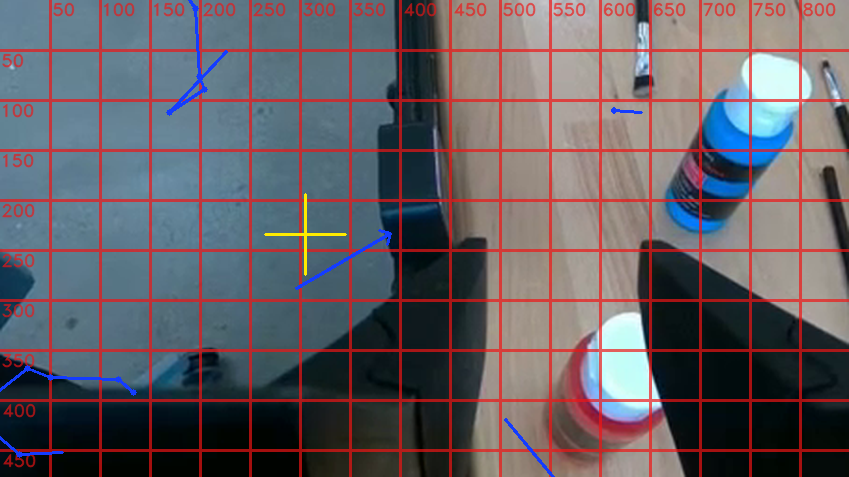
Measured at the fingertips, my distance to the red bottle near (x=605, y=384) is 0.07 metres.
